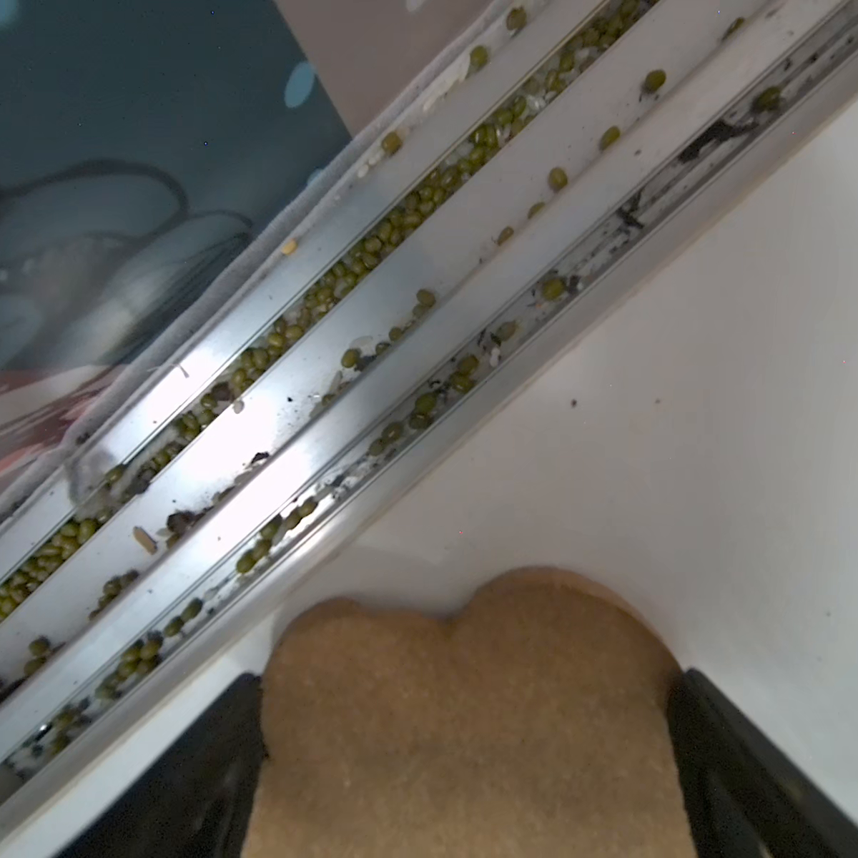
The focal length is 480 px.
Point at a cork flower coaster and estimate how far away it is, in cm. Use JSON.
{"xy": [465, 713], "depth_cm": 8.9}
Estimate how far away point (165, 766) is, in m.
0.069
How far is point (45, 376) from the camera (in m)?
0.113
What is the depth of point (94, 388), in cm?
13.3
